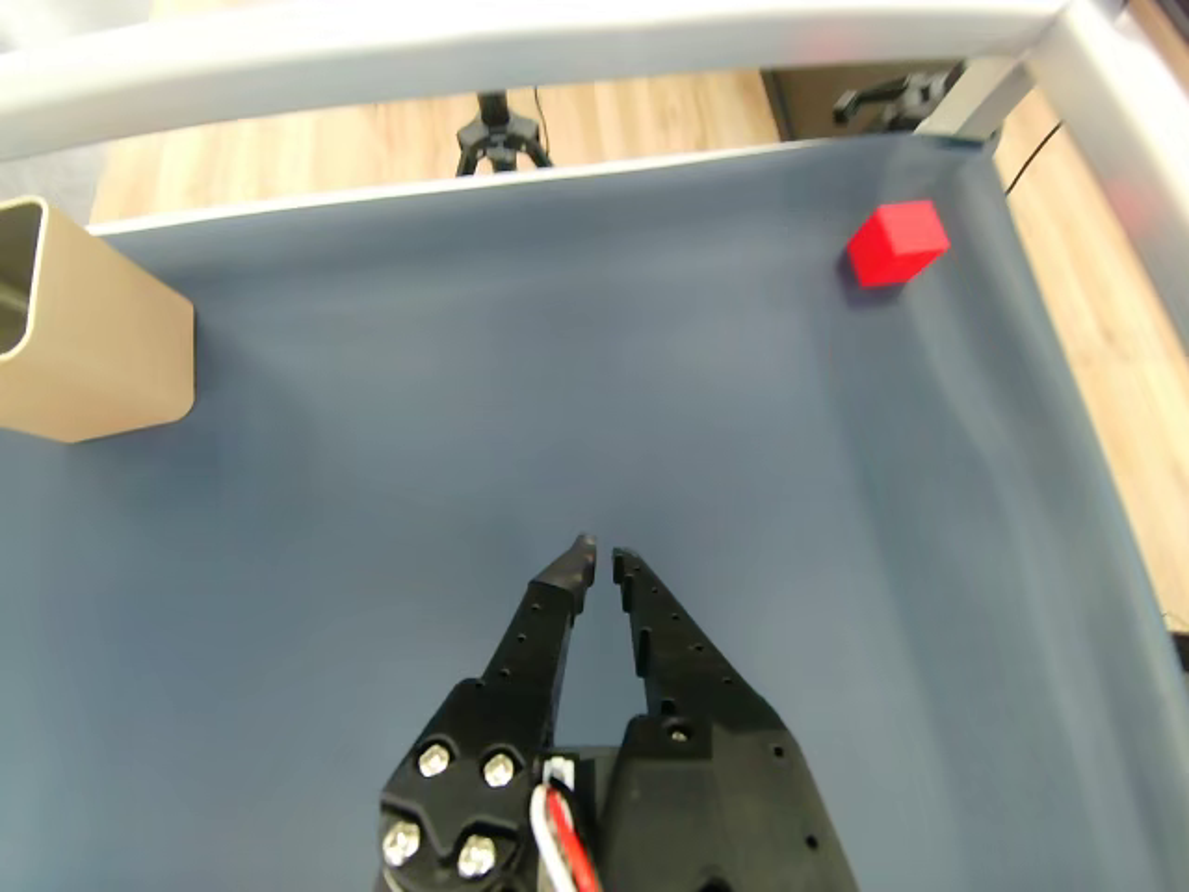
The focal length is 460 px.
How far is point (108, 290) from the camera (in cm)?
21.4
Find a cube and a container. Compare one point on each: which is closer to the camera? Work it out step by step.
Cube: at (898, 242), depth ≈ 25.8 cm
Container: at (88, 329), depth ≈ 20.3 cm
Compare the depths: 20.3 < 25.8
Closer: container
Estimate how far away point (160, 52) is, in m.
0.19
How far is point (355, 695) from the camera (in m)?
0.22
